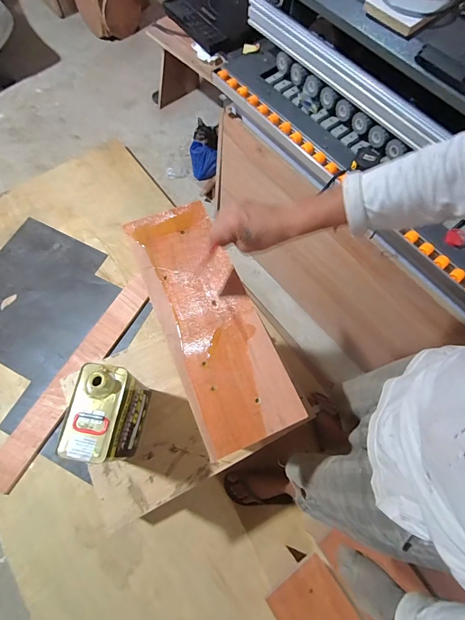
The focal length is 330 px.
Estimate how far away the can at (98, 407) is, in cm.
68.7
